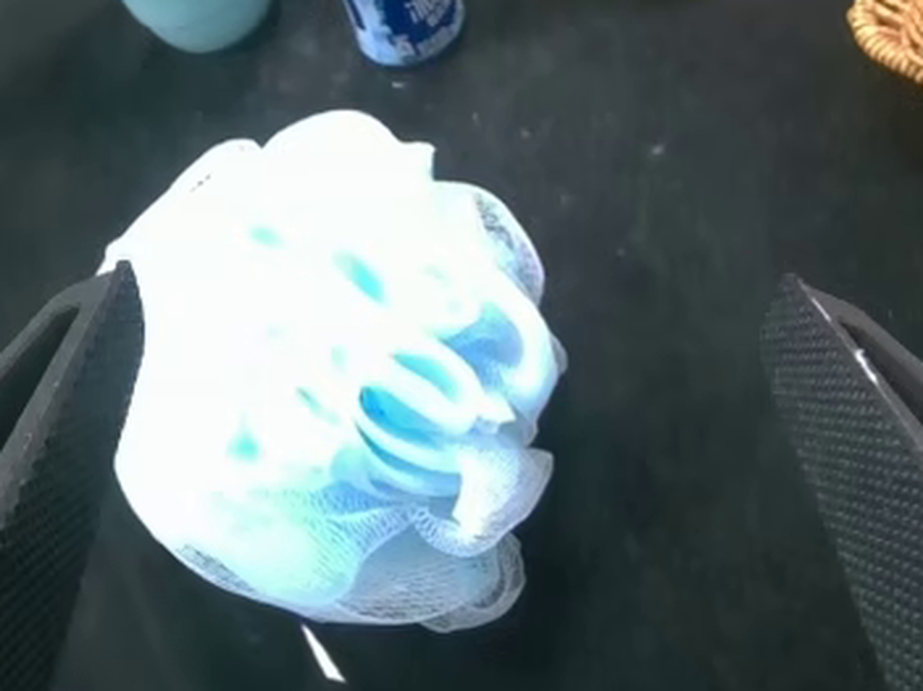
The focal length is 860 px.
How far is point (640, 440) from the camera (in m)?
0.266
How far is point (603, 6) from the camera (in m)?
0.351
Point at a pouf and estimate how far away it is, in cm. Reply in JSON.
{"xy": [343, 361], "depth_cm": 20.0}
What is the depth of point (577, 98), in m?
0.333
